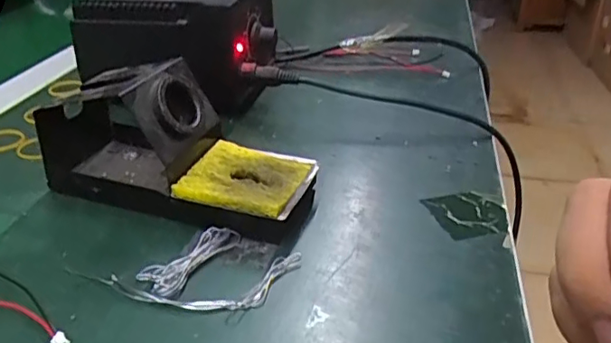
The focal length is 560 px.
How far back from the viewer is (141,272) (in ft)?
0.95

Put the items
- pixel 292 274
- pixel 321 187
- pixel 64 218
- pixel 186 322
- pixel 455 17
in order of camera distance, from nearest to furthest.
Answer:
pixel 186 322
pixel 292 274
pixel 64 218
pixel 321 187
pixel 455 17

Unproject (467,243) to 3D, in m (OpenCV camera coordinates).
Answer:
(0.093, 0.041, 0.321)

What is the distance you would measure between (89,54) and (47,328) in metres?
0.26

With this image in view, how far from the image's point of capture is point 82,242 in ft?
1.02

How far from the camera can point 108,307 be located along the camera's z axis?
270mm

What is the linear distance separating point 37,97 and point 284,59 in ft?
0.75

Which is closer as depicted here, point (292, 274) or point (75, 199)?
point (292, 274)

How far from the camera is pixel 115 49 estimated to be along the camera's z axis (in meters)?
0.44

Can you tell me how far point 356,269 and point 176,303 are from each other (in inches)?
3.74

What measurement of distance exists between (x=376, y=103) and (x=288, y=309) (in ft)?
0.71

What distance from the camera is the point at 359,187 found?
1.212ft

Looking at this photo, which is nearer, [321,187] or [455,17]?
[321,187]

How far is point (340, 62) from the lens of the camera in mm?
566

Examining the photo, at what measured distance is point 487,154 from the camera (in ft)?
1.37

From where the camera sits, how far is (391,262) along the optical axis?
12.03 inches

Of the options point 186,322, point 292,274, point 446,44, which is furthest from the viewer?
point 446,44

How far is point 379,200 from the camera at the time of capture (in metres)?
0.35

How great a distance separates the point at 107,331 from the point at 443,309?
161 mm

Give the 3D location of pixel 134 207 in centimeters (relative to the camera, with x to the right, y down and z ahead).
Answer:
(-10.5, 2.2, 34.4)

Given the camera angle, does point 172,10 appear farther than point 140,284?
Yes

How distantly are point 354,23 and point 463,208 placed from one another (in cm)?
42.7

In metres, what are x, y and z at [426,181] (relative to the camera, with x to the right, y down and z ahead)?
(0.082, 0.007, 0.379)
